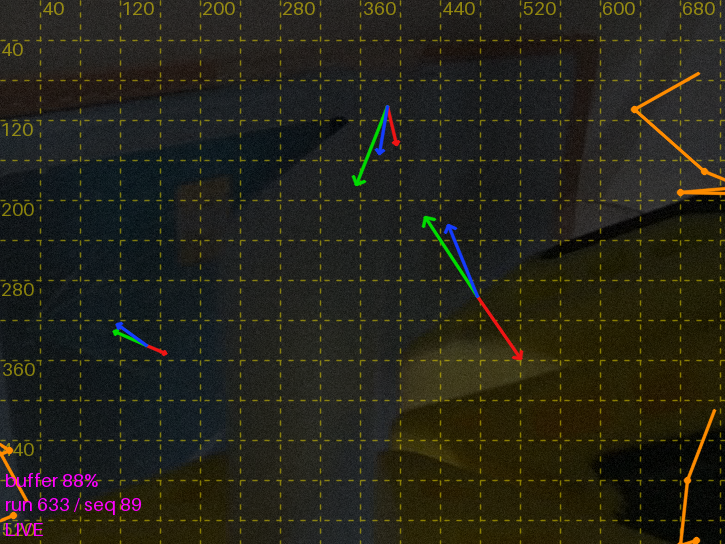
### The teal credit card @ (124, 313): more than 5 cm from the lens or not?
yes

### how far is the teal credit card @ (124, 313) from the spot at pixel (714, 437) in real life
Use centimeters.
6.8 cm

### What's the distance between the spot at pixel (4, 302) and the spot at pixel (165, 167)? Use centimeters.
2.4 cm

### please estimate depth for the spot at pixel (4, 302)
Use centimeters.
7.7 cm

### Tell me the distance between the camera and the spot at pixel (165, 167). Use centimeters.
8.6 cm

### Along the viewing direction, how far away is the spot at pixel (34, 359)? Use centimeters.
8.1 cm

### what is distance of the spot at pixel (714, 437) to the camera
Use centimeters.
8.2 cm

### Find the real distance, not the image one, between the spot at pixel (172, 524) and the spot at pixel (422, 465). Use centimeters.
2.9 cm

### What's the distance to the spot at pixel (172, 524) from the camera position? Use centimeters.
7.3 cm

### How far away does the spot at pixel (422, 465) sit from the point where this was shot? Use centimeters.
8.7 cm

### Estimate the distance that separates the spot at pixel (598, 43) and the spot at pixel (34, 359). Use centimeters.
13.5 cm

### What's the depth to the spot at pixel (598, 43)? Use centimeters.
16.2 cm

